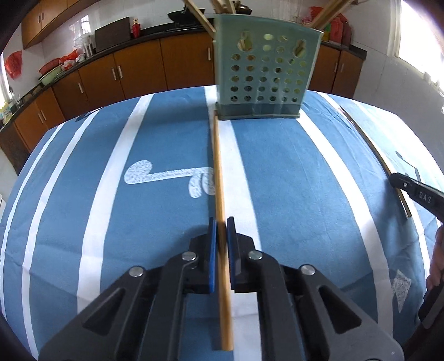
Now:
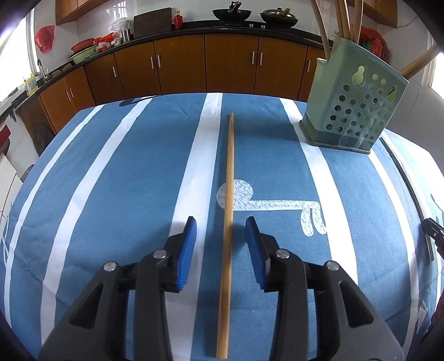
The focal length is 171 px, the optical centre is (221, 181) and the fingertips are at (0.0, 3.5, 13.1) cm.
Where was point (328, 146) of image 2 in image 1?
[241, 118]
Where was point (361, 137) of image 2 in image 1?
[279, 102]
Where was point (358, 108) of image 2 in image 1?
[260, 72]
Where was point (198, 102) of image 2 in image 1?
[130, 106]
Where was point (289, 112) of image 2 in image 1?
[209, 96]
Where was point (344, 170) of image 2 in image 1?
[255, 135]
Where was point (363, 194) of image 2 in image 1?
[275, 154]
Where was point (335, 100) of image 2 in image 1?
[228, 72]
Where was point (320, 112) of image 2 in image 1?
[219, 87]
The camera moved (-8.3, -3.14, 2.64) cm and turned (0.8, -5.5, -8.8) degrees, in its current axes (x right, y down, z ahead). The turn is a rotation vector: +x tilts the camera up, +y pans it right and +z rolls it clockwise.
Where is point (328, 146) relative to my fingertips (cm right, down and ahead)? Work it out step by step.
Same point in image 1: (241, 118)
Lens distortion: too large to triangulate
Depth by eye ~ 19.4 cm
Right of the camera ~ 14.3 cm
Down from the camera ~ -4.6 cm
From the fingertips = (right, down, depth) - fingertips = (14.3, -4.6, 19.4) - (0.0, 3.5, 13.1) = (14.3, -8.1, 6.3) cm
If I closed now, would that point be between the fingertips? no
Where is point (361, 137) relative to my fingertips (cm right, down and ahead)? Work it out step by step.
Same point in image 1: (279, 102)
Lens distortion: too large to triangulate
Depth by eye ~ 17.6 cm
Right of the camera ~ 19.9 cm
Down from the camera ~ -6.2 cm
From the fingertips = (right, down, depth) - fingertips = (19.9, -6.2, 17.6) - (0.0, 3.5, 13.1) = (19.9, -9.7, 4.5) cm
If I closed now, would that point be between the fingertips? no
